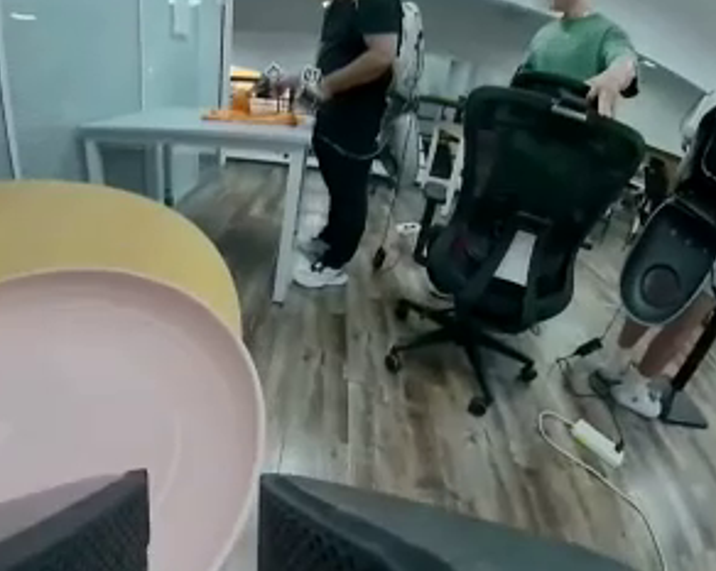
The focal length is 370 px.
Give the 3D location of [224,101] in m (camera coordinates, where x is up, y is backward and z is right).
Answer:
(2.167, -3.868, -1.400)

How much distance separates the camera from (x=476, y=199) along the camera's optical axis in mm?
1247

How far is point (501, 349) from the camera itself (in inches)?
67.38

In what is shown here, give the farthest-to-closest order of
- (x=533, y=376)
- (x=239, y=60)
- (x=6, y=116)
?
(x=239, y=60) > (x=533, y=376) > (x=6, y=116)

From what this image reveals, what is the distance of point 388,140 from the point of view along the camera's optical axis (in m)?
1.781

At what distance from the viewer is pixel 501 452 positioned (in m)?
1.318

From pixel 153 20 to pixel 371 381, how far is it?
2.418m

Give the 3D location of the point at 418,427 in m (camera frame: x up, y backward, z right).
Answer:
(-0.487, -1.323, 0.227)

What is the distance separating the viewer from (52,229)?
0.390 m

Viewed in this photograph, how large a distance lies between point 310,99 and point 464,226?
0.838 meters

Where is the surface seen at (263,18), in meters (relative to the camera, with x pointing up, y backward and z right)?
(3.496, -4.191, -0.948)

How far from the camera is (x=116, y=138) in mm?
1310

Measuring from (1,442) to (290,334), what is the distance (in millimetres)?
1496

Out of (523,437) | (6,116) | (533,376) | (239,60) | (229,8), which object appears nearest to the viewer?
(6,116)

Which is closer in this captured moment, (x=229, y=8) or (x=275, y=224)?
(x=275, y=224)

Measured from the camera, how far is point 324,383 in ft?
4.574

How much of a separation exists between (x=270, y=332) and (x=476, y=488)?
0.971 meters

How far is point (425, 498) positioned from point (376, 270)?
145.3cm

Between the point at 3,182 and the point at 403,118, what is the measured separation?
1644 mm

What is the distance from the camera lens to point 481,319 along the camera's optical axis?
1362 mm

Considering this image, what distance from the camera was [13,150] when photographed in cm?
88.4

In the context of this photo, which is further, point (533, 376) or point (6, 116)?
point (533, 376)
